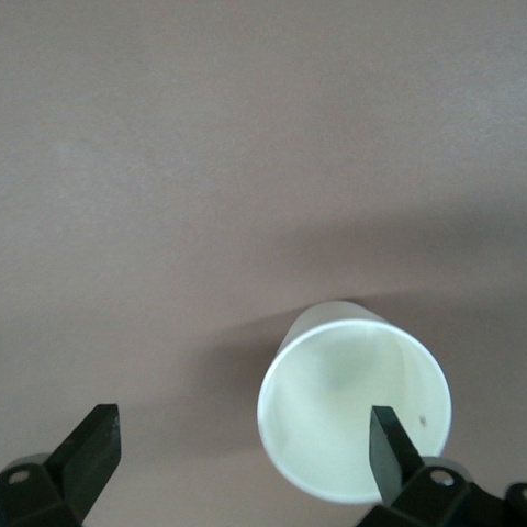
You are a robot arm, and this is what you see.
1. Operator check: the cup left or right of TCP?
right
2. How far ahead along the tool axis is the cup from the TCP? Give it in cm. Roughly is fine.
around 8 cm
